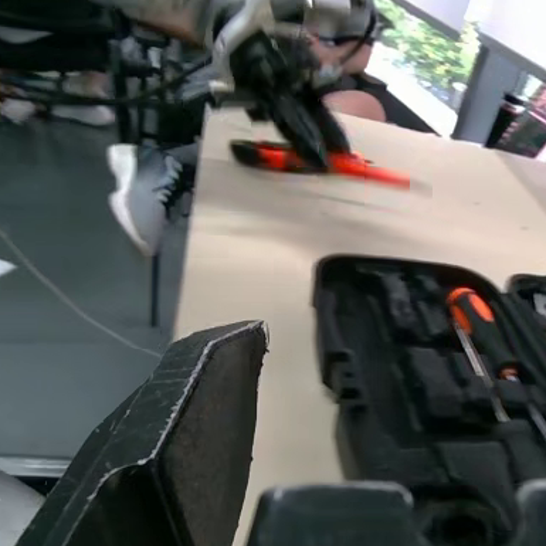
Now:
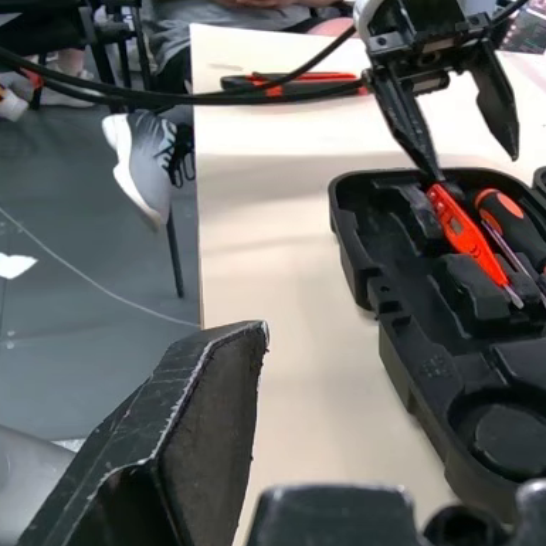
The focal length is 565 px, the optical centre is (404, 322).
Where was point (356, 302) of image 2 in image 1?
[321, 383]
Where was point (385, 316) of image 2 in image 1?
[344, 402]
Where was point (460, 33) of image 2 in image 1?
moved
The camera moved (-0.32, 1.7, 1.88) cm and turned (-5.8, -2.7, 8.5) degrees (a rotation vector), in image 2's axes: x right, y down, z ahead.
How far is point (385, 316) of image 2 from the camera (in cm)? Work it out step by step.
Match in image 1: (344, 402)
Lens distortion: small
Corrected for the turn = (344, 402) rotated by (5.8, 2.7, -8.5) degrees = (379, 350)
Disparity in y = 350 − 316 = 34 px
Pixels from centre = 350 − 322 = 28 px
Depth = (focal length × move down − pixels from centre × move ahead) ÷ disparity = (565 × 1.7 − 28 × 1.88) ÷ 34 = (960.5 − 52.64) ÷ 34 = 907.86 ÷ 34 = 26.7 cm
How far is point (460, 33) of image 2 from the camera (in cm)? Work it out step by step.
Match in image 1: it moved, so can't triangulate
Depth by eye ≈ 32.5 cm
